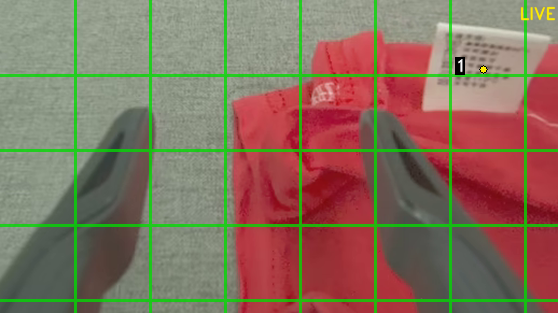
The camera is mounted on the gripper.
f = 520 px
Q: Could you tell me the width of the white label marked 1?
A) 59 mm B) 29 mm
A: B
